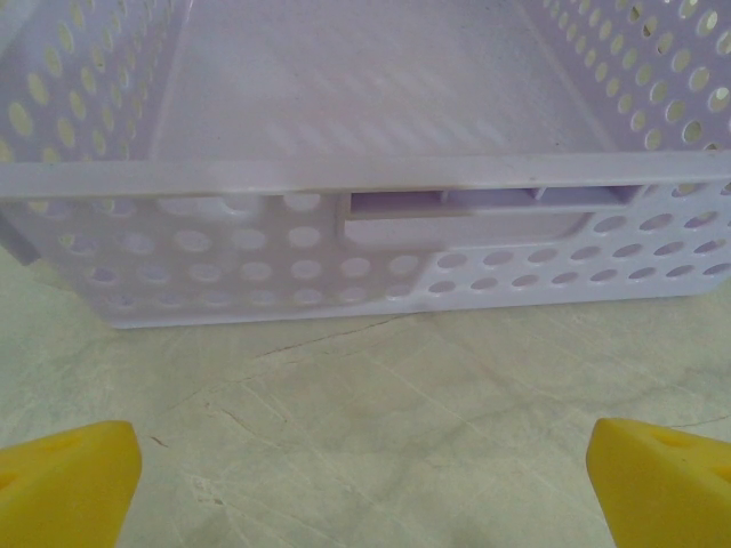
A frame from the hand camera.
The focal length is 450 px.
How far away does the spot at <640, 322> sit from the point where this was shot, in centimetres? about 17.5 centimetres
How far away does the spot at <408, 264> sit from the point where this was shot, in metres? about 0.135 metres
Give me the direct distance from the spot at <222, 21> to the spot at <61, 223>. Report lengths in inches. about 9.6 inches
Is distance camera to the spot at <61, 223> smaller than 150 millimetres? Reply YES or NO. YES
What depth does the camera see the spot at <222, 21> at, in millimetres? about 290 millimetres
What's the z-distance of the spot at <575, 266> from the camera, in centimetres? about 14.8 centimetres
